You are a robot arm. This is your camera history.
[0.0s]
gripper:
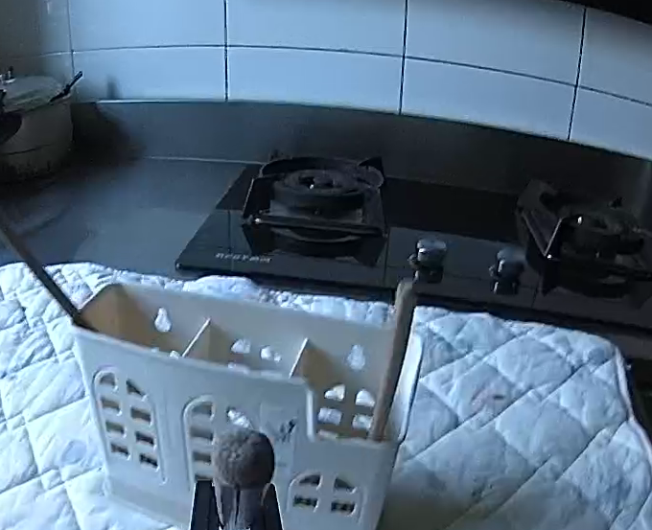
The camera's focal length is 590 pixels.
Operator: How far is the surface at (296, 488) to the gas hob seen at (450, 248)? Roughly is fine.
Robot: 58 cm
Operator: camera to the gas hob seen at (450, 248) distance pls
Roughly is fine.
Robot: 84 cm
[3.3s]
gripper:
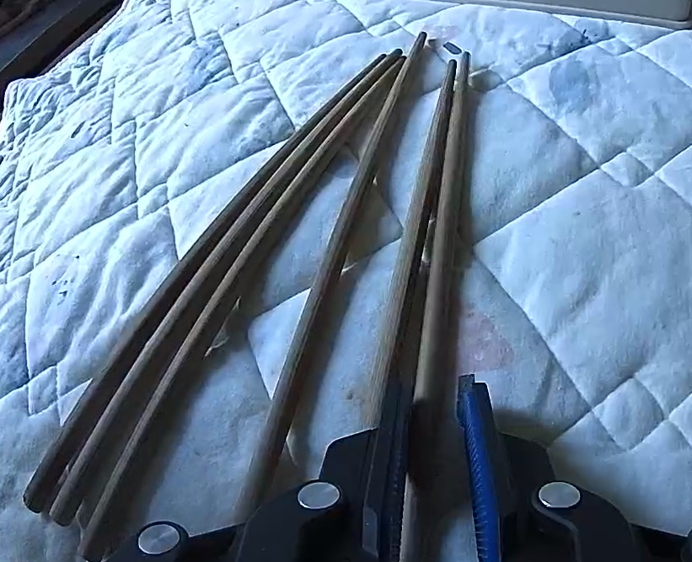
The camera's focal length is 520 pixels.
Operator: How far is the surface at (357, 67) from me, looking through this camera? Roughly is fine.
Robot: 24 cm
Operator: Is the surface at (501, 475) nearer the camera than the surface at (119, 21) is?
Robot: Yes
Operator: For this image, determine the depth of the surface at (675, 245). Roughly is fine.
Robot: 14 cm
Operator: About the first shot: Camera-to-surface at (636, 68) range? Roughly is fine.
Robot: 98 cm
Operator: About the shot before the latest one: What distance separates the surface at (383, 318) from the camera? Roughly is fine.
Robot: 61 cm
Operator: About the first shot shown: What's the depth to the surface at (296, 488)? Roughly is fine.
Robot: 32 cm
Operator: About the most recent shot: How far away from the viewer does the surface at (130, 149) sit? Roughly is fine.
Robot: 25 cm
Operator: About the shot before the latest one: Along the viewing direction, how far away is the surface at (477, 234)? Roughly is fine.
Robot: 90 cm
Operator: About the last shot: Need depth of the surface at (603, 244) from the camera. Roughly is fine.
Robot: 15 cm
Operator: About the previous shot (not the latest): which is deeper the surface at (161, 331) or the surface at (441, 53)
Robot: The surface at (441, 53)
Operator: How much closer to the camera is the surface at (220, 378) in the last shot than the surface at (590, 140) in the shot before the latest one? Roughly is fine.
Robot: 90 cm
